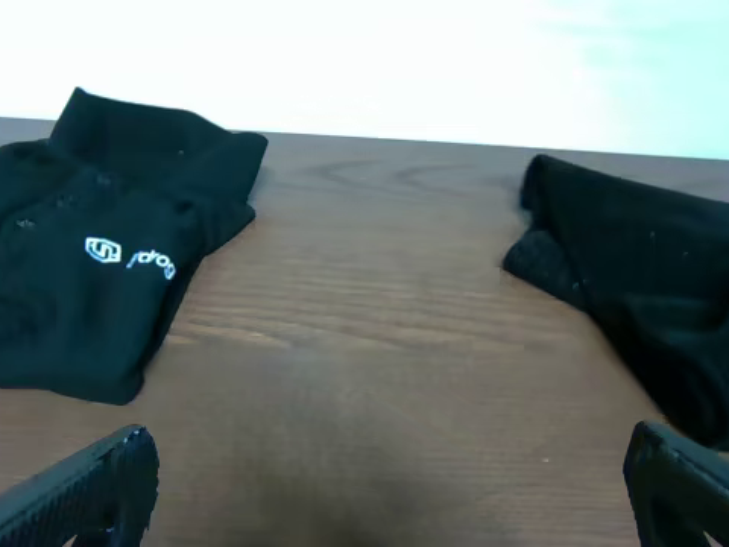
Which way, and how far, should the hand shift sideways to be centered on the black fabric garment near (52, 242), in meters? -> Left by 0.219 m.
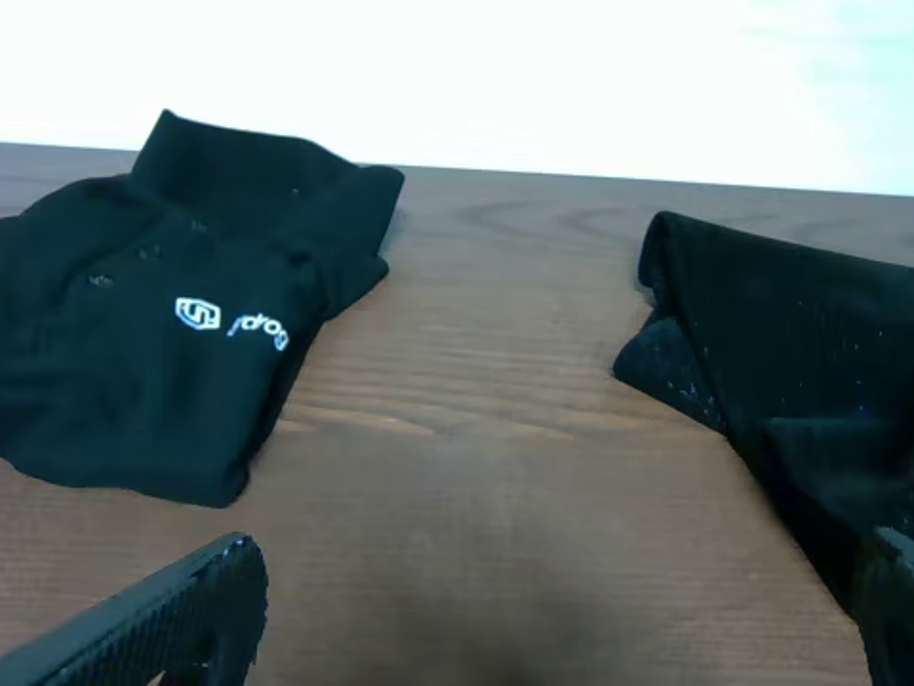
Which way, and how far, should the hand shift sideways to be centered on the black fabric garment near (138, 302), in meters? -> Left by 0.218 m.
